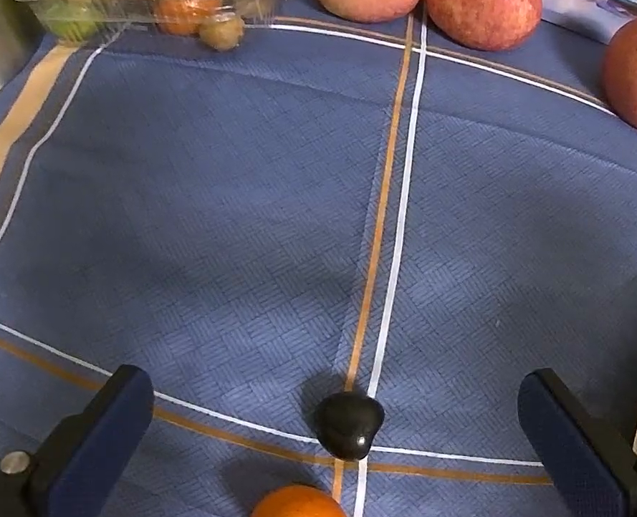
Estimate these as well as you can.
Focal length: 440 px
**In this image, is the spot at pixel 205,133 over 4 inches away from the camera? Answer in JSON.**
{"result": true}

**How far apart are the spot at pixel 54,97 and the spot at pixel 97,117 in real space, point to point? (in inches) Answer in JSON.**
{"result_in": 1.7}

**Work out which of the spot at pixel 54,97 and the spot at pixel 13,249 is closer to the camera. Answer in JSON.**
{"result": "spot at pixel 13,249"}

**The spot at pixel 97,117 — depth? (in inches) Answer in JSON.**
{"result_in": 8.4}

